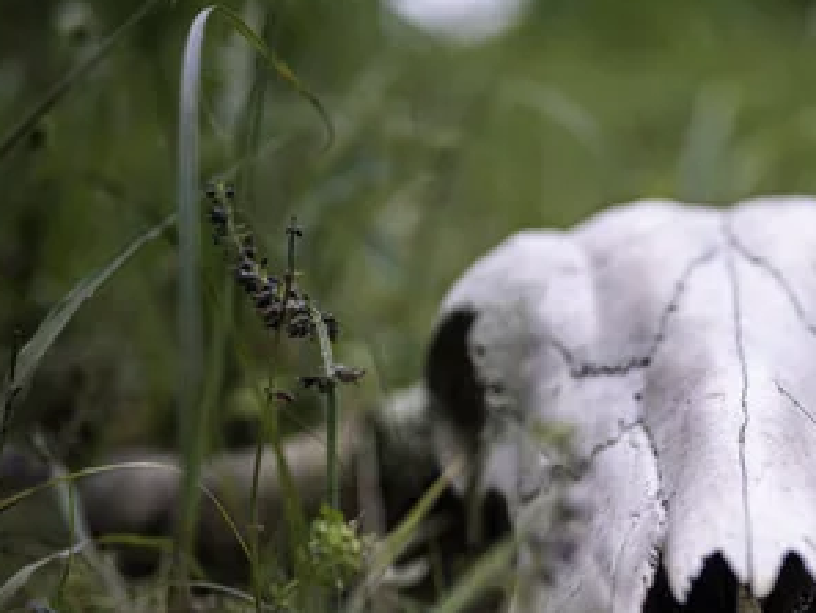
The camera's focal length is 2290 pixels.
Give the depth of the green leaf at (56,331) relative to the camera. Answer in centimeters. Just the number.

83.4

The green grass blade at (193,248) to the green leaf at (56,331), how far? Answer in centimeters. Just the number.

12.6

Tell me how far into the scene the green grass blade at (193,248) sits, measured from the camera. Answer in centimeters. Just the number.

73.5

